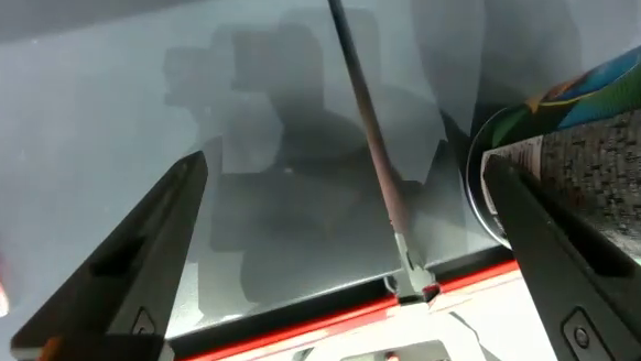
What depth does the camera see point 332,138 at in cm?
about 15.1 centimeters
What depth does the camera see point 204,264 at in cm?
about 14.1 centimeters
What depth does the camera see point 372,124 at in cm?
about 15.3 centimeters
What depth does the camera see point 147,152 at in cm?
about 14.5 centimeters
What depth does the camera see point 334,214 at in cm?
about 14.7 centimeters
